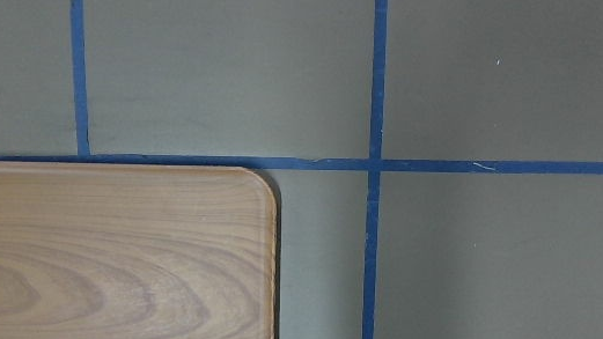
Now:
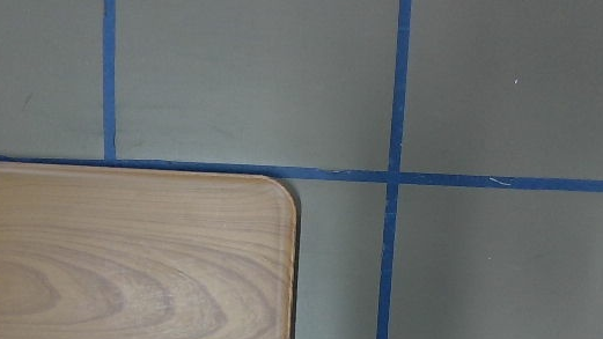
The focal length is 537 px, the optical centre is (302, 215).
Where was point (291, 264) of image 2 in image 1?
[272, 257]
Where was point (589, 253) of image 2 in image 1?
[577, 237]
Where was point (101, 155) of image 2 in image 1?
[74, 151]
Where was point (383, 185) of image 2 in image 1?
[364, 173]
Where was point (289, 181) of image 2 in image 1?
[268, 171]
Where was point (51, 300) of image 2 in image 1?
[30, 300]
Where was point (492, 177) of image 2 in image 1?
[476, 162]
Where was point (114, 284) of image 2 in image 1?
[93, 282]
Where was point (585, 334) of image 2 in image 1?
[574, 319]
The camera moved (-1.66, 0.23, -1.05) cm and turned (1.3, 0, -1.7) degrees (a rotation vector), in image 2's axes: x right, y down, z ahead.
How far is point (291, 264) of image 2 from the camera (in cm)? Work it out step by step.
In image 1: (272, 257)
Lens distortion: small
With the camera's turn undone = (272, 257) rotated by (-1.3, 0, 1.7) degrees = (271, 268)
Disparity in x = 271 - 291 = -20 px
Pixels from centre = 271 - 302 = -31 px
Depth = (focal length * move right - pixels from centre * move ahead) / disparity = (537 * (-1.66) - (-31) * (-1.05)) / (-20) = (-891.42 - 32.55) / (-20) = -923.97 / (-20) = 46.2 cm
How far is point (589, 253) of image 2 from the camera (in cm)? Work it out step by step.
In image 1: (577, 237)
Lens distortion: small
With the camera's turn undone = (577, 237) rotated by (-1.3, 0, 1.7) degrees = (576, 257)
Disparity in x = 576 - 589 = -13 px
Pixels from centre = 576 - 302 = 274 px
Depth = (focal length * move right - pixels from centre * move ahead) / disparity = (537 * (-1.66) - 274 * (-1.05)) / (-13) = (-891.42 - (-287.7)) / (-13) = -603.72 / (-13) = 46.4 cm
